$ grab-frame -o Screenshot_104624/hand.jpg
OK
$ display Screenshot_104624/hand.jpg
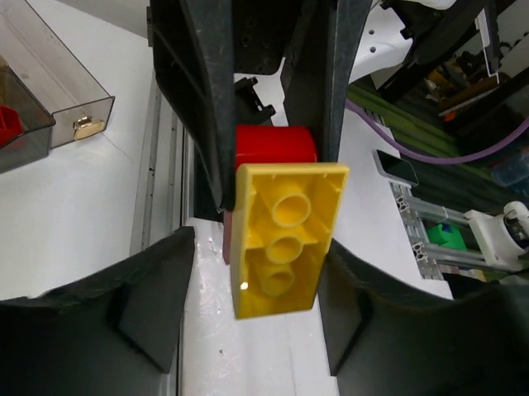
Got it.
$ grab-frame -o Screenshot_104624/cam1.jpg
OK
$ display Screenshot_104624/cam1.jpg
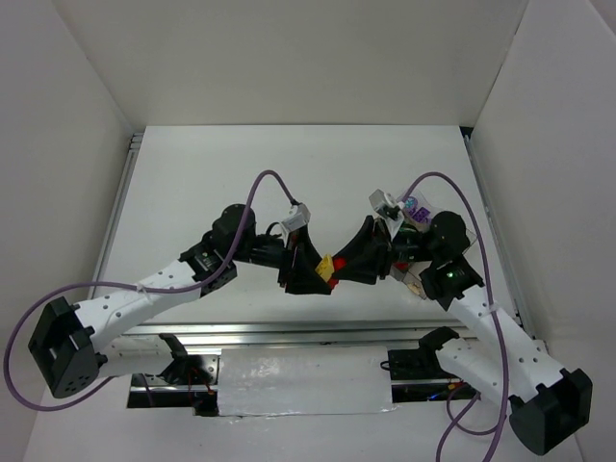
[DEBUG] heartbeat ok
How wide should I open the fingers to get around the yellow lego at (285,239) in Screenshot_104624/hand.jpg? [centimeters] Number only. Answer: 3.3
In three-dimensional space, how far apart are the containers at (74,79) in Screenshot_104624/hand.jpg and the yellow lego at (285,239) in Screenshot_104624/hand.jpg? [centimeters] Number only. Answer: 44.4
